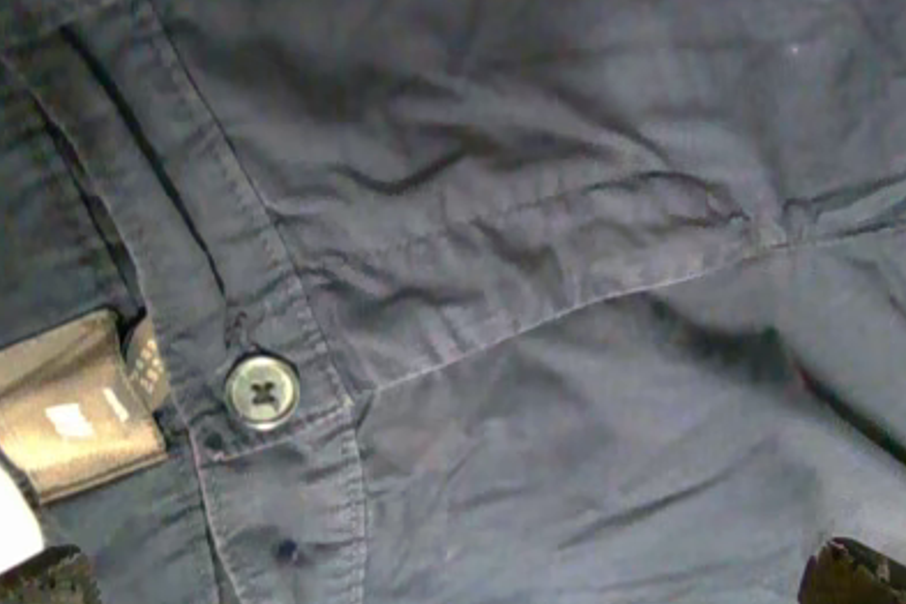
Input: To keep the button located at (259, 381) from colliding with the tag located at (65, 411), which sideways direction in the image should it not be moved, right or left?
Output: Left
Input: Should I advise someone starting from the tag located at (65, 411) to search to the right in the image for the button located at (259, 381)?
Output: Yes
